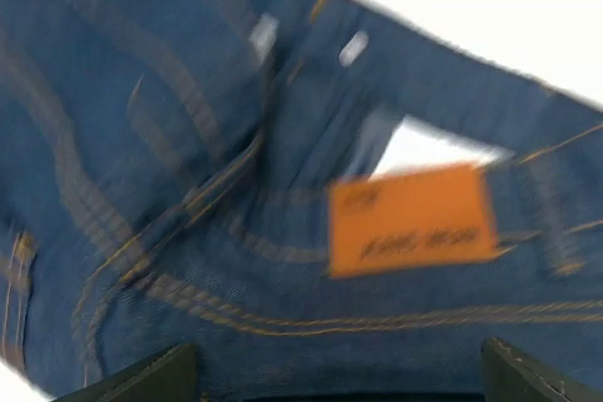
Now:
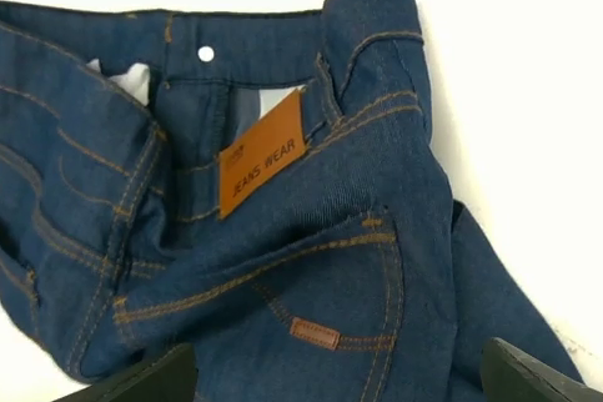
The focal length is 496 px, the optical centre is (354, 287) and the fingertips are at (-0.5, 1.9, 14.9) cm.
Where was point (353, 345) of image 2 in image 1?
out of view
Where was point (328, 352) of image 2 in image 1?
out of view
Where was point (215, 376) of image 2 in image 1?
out of view
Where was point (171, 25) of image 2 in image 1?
[325, 1]
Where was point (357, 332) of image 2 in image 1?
out of view
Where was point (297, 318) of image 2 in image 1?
out of view
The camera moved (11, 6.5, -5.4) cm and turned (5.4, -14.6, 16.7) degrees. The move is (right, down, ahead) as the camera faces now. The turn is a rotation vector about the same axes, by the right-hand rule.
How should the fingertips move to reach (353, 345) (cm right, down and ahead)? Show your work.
Same point in image 1: out of view, so can't triangulate
Depth by eye ≈ 24.5 cm
Right of the camera = (x - centre x) × depth / focal length = (353 - 354) × 24.5 / 496 = 0.0 cm
Down from the camera = (y - centre y) × depth / focal length = (345 - 287) × 24.5 / 496 = 2.9 cm
Offset = (right, down, depth) - fingertips = (0.0, 2.9, 24.5) - (-0.5, 1.9, 14.9) = (0.5, 1.0, 9.6) cm
Between the fingers? no
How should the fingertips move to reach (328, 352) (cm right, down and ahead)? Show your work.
Same point in image 1: out of view, so can't triangulate
Depth by eye ≈ 25.0 cm
Right of the camera = (x - centre x) × depth / focal length = (328 - 354) × 25.0 / 496 = -1.3 cm
Down from the camera = (y - centre y) × depth / focal length = (352 - 287) × 25.0 / 496 = 3.3 cm
Offset = (right, down, depth) - fingertips = (-1.3, 3.3, 25.0) - (-0.5, 1.9, 14.9) = (-0.8, 1.4, 10.1) cm
Between the fingers? no
